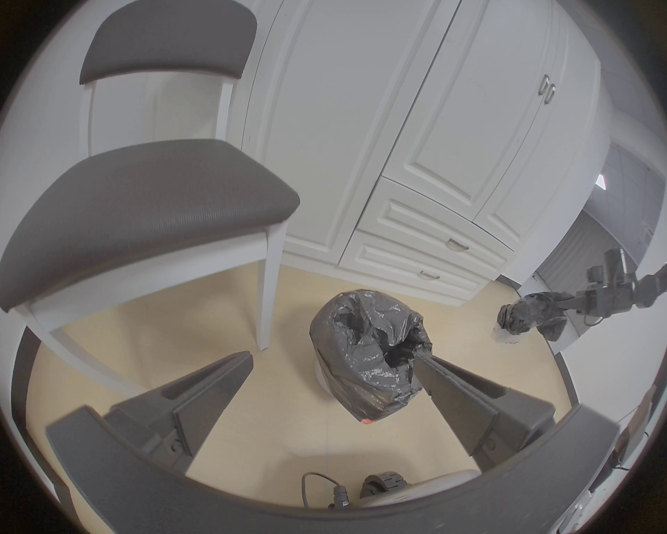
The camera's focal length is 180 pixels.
how far between the surface at [384, 322] and the surface at [308, 222]
Use centimeters. Roughly is fine. ~39 cm
The surface at [273, 422] and the surface at [262, 307]: distance, in centimeters? Roughly is fine. My estimate is 30 cm.
So how far away from us is the surface at [400, 149] in this picture, in centimeters? Roughly is fine. Close to 42 cm.
What is the true 3D distance from the surface at [400, 149] to the surface at [329, 351], in centimeters? Roughly is fine. Just about 52 cm.
Is the gap between the camera and the surface at [262, 307] smaller than 20 cm? (yes/no) no
Say the depth of the surface at [384, 322]. Use centimeters. Roughly is fine. Roughly 38 cm.
What's the camera's distance to the surface at [329, 351], in centimeters? Roughly is fine. Maybe 30 cm.
